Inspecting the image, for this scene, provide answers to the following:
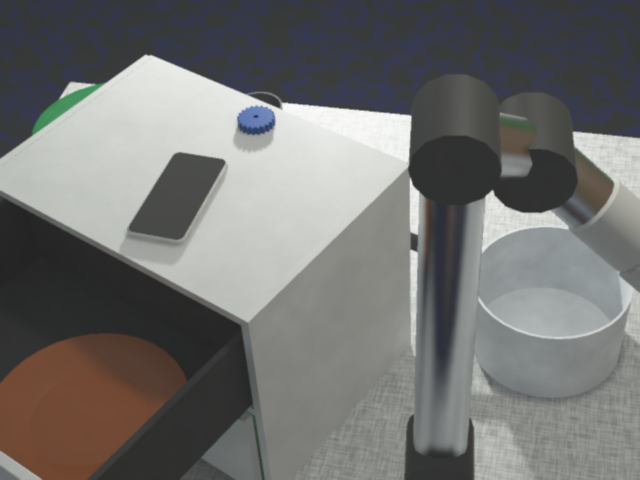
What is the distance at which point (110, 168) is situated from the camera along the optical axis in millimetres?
1368

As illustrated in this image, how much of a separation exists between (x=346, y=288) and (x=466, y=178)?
45.3 cm

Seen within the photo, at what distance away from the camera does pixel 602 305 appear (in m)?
1.565

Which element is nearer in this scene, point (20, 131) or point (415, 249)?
point (415, 249)

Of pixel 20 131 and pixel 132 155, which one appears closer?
pixel 132 155

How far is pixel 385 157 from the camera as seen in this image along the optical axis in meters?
1.354

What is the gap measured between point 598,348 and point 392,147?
0.561m

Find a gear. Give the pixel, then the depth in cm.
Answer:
[256, 120], 140.1 cm

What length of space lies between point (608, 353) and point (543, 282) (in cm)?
18.1

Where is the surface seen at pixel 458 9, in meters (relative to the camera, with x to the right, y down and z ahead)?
(0.403, -0.671, 3.399)

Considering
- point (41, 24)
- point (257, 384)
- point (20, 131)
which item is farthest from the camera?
point (41, 24)

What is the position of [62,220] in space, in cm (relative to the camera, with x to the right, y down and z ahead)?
(-28.8, -2.2, 130.6)

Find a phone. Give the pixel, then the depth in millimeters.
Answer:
[177,198], 1310 millimeters

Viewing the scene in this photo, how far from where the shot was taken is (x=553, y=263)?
1.577m

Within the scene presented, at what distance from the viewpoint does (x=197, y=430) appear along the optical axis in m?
1.213

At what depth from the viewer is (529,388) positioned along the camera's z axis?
147.1 cm

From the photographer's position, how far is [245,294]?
1206 mm

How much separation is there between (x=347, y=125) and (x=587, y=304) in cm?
52.9

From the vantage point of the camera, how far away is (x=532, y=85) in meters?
3.111
